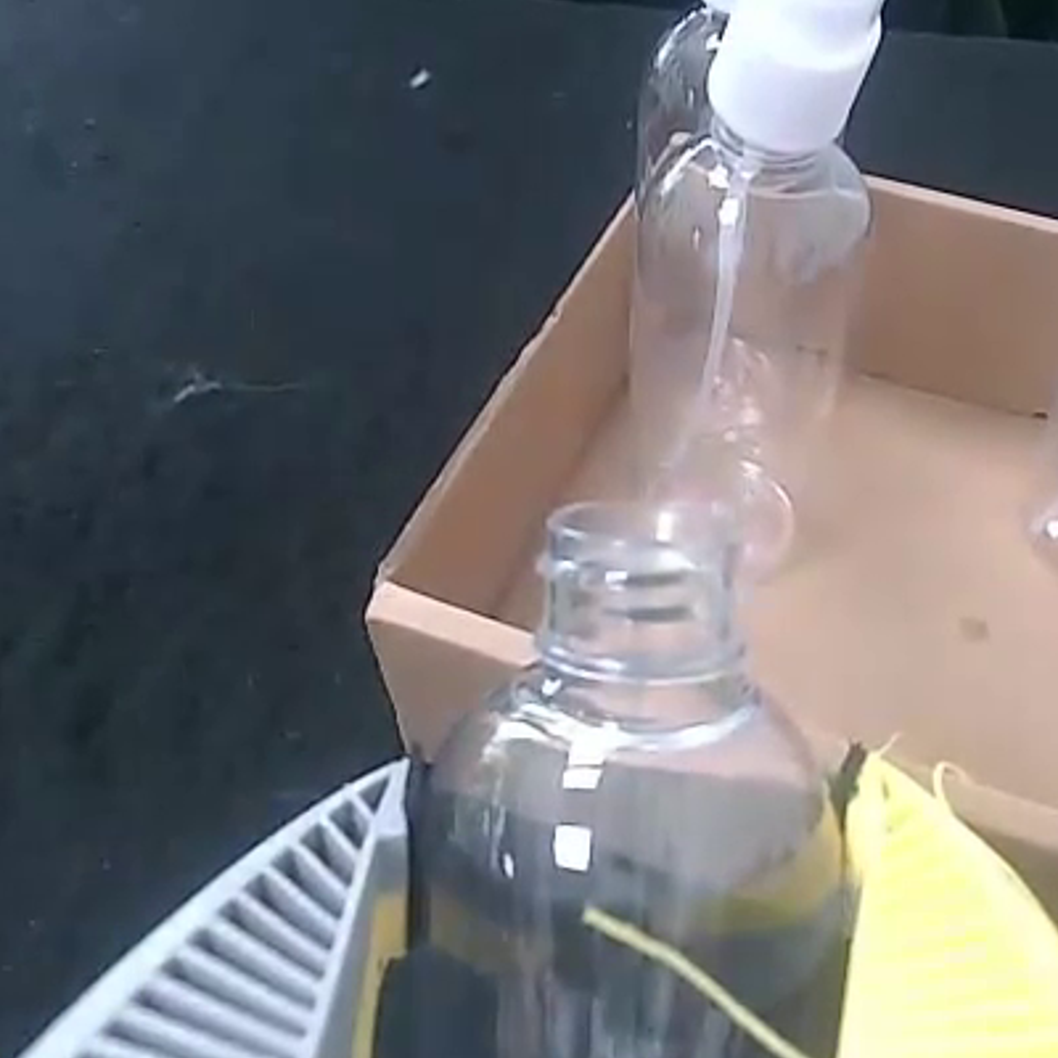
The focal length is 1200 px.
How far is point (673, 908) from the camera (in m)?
0.11
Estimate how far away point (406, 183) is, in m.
0.39
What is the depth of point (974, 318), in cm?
29.2
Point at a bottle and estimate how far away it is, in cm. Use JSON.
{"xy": [633, 784], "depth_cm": 11.1}
